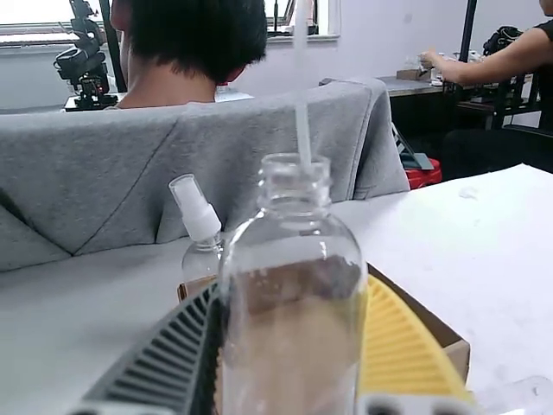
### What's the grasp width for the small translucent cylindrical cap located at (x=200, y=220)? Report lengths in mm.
18 mm

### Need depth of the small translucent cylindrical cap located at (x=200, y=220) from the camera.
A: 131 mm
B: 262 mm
B

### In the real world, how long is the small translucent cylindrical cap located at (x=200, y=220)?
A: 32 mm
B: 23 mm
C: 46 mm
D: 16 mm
C

